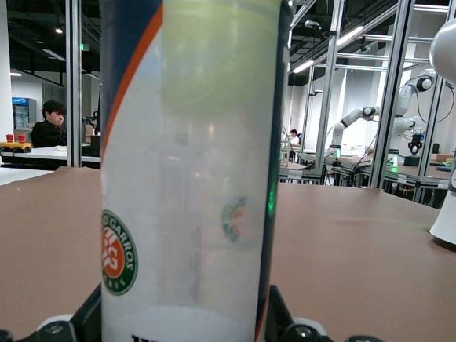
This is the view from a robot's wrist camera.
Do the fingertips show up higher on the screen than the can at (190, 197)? No
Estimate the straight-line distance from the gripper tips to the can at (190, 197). Approx. 94 millimeters
